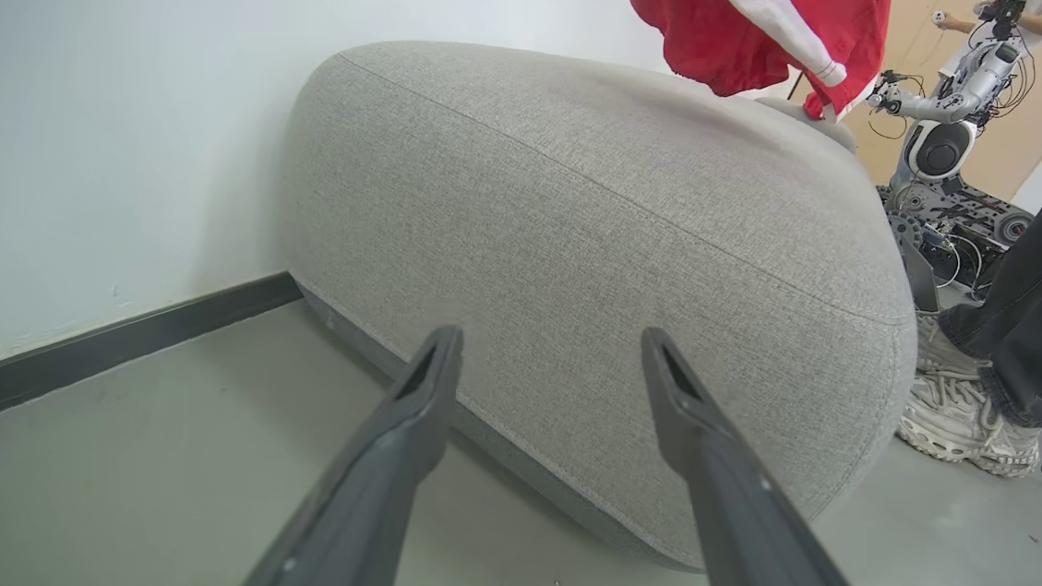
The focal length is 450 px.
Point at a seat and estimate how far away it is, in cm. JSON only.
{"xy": [601, 213], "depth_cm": 28.6}
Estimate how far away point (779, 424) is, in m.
0.266
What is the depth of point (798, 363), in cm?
25.8
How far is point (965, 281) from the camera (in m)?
1.621
